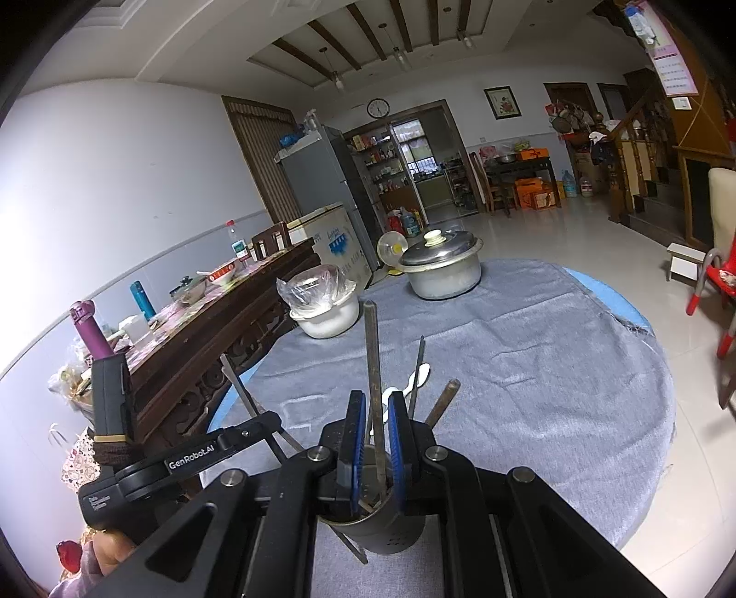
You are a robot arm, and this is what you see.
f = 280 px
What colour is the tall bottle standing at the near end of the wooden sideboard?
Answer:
Purple
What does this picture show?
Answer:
A black gripper reaches over a container of sticks on a round table covered with a grey cloth, in a home with a carved wooden sideboard, a fridge and a staircase in the background.
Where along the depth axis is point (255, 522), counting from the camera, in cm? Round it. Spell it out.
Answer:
six centimetres
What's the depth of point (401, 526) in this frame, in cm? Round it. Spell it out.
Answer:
nineteen centimetres
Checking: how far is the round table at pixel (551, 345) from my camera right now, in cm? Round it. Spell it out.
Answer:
thirty-seven centimetres
